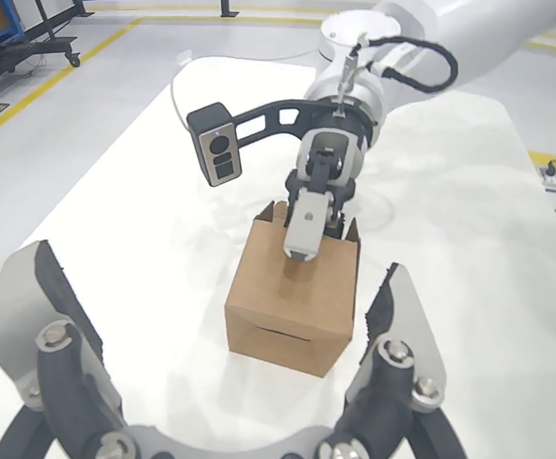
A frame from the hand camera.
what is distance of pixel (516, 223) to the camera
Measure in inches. Approximately 15.7 inches.
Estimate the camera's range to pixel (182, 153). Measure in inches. It's 16.8 inches away.
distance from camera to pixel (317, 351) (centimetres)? About 21.3 centimetres from the camera.
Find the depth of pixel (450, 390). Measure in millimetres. Somewhere near 254 millimetres.
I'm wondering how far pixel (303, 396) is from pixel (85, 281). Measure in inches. About 9.0 inches, straight-line.
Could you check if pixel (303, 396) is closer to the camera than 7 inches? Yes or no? No.
